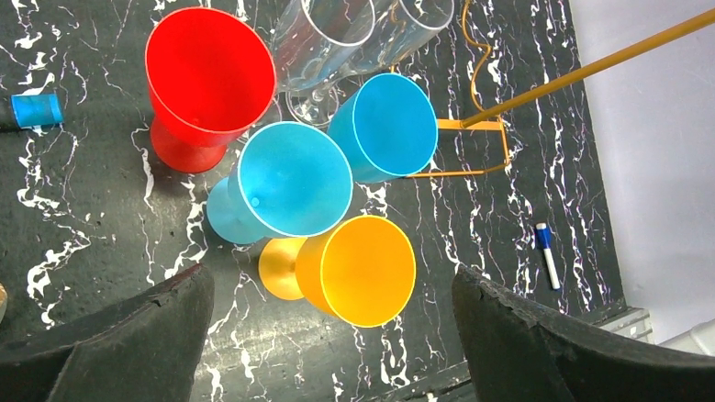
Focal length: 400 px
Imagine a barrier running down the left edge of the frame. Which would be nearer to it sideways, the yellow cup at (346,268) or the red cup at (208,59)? the red cup
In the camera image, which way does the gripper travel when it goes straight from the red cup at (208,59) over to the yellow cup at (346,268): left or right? right
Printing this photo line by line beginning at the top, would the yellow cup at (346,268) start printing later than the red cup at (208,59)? yes
